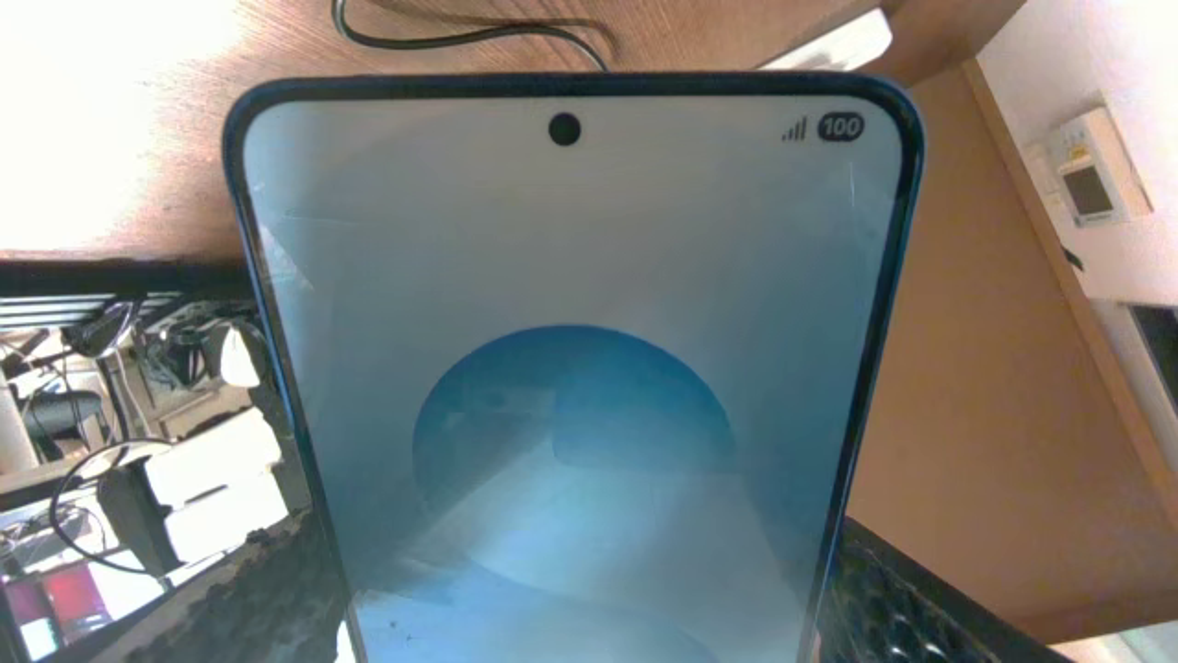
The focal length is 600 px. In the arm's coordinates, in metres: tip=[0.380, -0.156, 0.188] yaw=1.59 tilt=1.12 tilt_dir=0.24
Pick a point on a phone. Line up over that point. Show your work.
Phone: pixel (575, 258)
Spot straight below the gripper: (584, 544)
Offset right in the picture ≈ 0.017 m
Offset up in the picture ≈ 0.030 m
Picture right, in the arm's axes = (cos(yaw), sin(yaw)) = (cos(1.59), sin(1.59)) = (-0.019, 1.000)
Picture up, in the arm's axes = (-sin(yaw), cos(yaw)) = (-1.000, -0.019)
Move = offset right × picture right + offset up × picture up = 0.017 × (-0.019, 1.000) + 0.030 × (-1.000, -0.019) = (-0.030, 0.016) m
Target = tip + move = (0.380, -0.156) + (-0.030, 0.016) = (0.350, -0.140) m
Length of the move = √((-0.030)² + 0.016²) = 0.034 m
Lined up before the move (within 0.02 m)? 0.034 ≥ 0.02, so no
